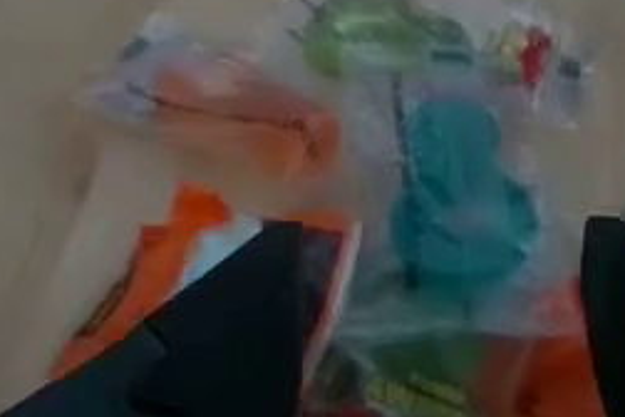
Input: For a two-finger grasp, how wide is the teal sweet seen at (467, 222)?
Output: Approx. 2.3 centimeters.
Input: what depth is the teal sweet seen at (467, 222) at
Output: Approx. 13.5 centimeters.
